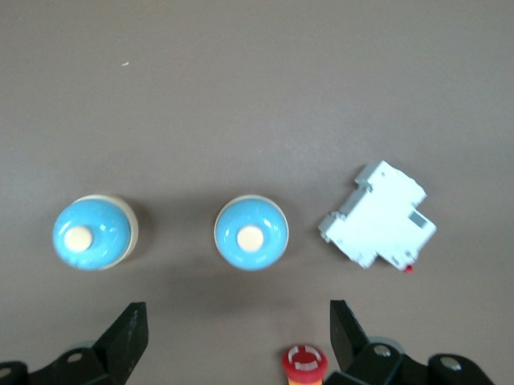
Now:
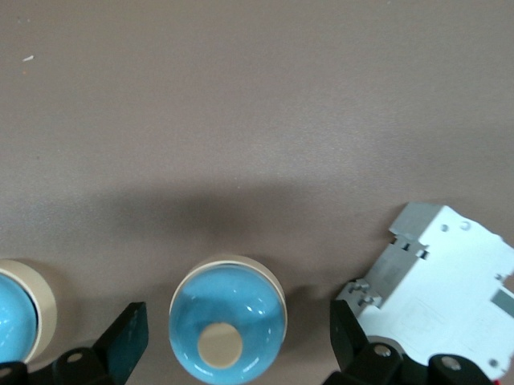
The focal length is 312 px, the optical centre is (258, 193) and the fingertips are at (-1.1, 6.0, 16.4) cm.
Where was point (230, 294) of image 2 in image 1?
[256, 212]
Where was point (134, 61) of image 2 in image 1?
[194, 67]
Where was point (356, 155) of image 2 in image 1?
[335, 132]
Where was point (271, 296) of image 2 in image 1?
[280, 216]
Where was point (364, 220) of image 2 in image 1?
[339, 174]
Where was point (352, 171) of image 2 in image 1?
[332, 143]
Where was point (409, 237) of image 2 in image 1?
[364, 181]
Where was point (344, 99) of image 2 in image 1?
[328, 97]
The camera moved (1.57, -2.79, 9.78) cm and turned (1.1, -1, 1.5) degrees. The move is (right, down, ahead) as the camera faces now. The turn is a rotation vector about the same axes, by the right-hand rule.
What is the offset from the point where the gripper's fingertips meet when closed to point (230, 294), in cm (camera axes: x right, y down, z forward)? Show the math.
Same point in image 1: (256, 212)
Lens distortion: small
Without the rotation = (256, 212) rotated by (-1.1, 1, -1.5) degrees = (262, 218)
Shift in y = 218 − 294 = -76 px
Pixels from centre = 218 − 193 = 25 px
Depth = (focal length × move down − pixels from centre × move ahead) / shift = (312 × (-2.79) − 25 × 9.78) / (-76) = (-870.48 − 244.5) / (-76) = -1114.98 / (-76) = 14.7 cm
Right of the camera = (x − centre x) × depth / focal length = (230 − 258) × 14.7 / 312 = -1.3 cm
Down from the camera = (y − centre y) × depth / focal length = (294 − 193) × 14.7 / 312 = 4.8 cm
Offset = (right, down, depth) − fingertips = (-1.3, 4.8, 14.7) − (-1.1, 6.0, 16.4) = (-0.2, -1.2, -1.7) cm
Is that point where the fingertips would close? maybe
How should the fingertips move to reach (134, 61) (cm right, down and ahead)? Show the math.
Same point in image 1: (194, 67)
Lens distortion: small
Without the rotation = (194, 67) rotated by (-1.1, 1, -1.5) degrees = (197, 76)
Shift in x = 197 − 134 = 63 px
Pixels from centre = 197 − 258 = -61 px
Depth = (focal length × move right − pixels from centre × move ahead) / shift = (312 × 1.57 − (-61) × 9.78) / 63 = (489.84 − (-596.58)) / 63 = 1086.42 / 63 = 17.2 cm
Right of the camera = (x − centre x) × depth / focal length = (134 − 258) × 17.2 / 312 = -6.8 cm
Down from the camera = (y − centre y) × depth / focal length = (61 − 193) × 17.2 / 312 = -7.3 cm
Offset = (right, down, depth) − fingertips = (-6.8, -7.3, 17.2) − (-1.1, 6.0, 16.4) = (-5.7, -13.3, 0.8) cm
Is that point where the fingertips would close? no
